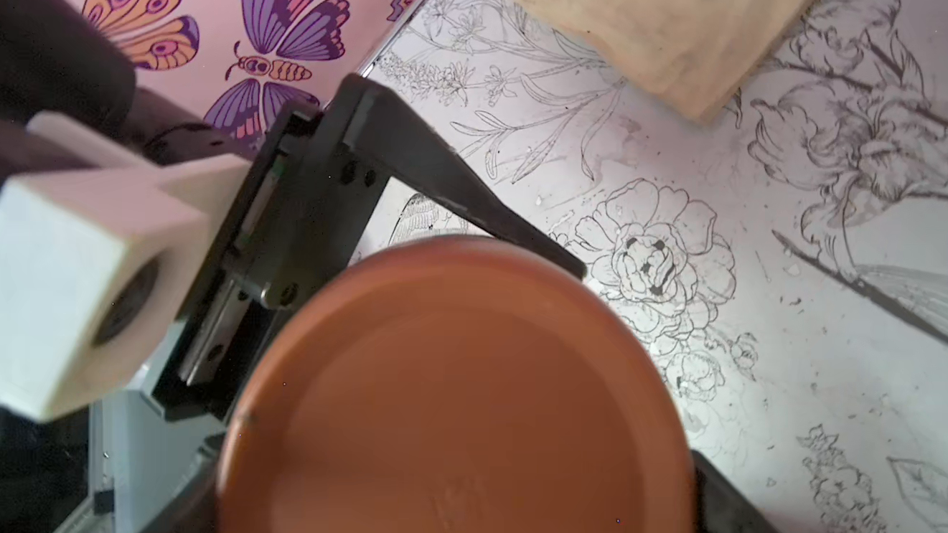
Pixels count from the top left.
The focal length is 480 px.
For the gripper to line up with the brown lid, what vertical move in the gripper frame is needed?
Up 0.6 inches.
